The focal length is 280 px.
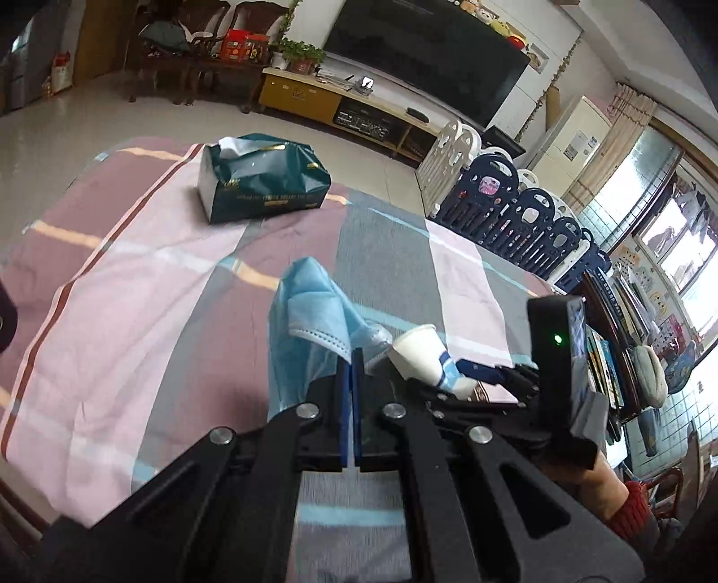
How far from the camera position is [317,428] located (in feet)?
0.26

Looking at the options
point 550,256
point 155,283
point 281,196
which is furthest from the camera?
point 550,256

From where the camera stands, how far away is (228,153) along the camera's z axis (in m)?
0.27

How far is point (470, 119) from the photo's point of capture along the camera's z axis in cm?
209.2

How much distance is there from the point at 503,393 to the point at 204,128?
2.03 metres

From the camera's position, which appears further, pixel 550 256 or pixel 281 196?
pixel 550 256

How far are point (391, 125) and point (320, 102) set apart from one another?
61.1 cm

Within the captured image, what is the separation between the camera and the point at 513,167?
1.25 meters

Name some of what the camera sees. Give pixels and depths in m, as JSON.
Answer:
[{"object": "face mask", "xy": [309, 314], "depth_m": 0.123}]

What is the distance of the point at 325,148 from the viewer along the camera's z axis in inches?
69.98

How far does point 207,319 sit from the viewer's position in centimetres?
22.3

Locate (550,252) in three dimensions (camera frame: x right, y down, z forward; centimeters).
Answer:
(148.8, -26.2, 160.7)

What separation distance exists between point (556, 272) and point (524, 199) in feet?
2.64

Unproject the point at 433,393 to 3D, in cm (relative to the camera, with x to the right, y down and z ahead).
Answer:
(7.0, 8.5, 20.5)

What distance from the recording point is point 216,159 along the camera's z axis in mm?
264

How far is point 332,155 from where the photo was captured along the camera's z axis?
5.652 feet

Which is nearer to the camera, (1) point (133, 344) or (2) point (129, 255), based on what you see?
(1) point (133, 344)

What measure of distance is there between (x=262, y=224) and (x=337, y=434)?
29.4 cm
